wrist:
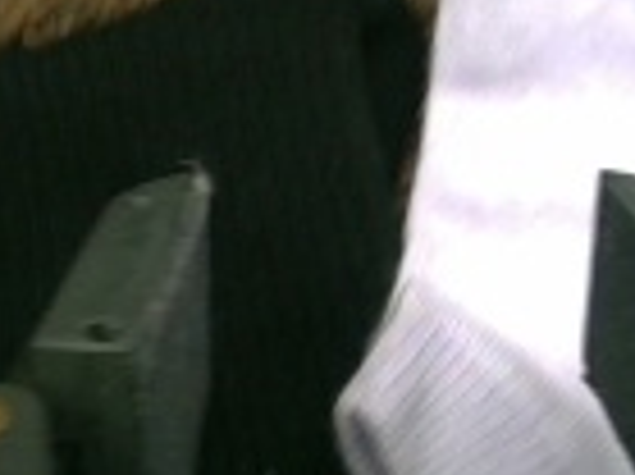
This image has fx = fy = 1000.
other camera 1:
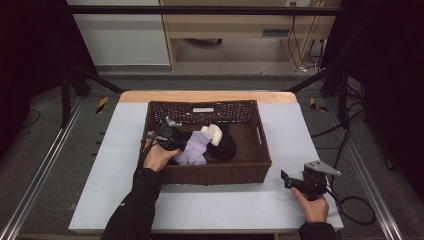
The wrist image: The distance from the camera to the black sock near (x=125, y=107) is 149 mm.
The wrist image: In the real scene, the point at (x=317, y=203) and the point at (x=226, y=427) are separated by 35 mm, point to point.
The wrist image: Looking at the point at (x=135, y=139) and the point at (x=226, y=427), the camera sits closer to the point at (x=226, y=427).
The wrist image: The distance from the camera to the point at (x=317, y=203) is 141 mm.
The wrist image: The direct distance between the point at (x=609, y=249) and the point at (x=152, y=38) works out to 84 mm.
